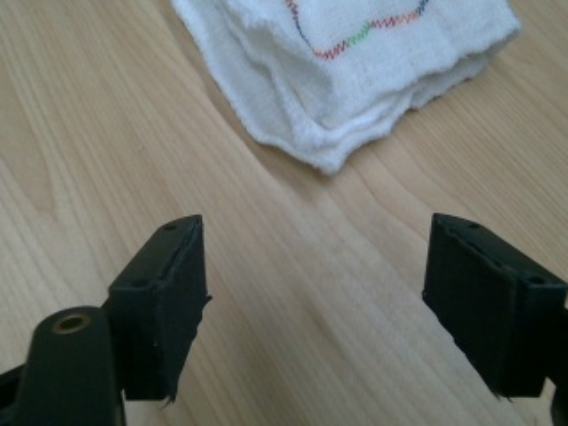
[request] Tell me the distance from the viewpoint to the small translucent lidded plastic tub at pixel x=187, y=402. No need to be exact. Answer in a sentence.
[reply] The camera can't see the small translucent lidded plastic tub from here.
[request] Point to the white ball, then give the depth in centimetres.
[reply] This image doesn't seem to have a white ball in it.
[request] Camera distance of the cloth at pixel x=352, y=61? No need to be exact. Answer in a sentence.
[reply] Its depth is about 16 cm.
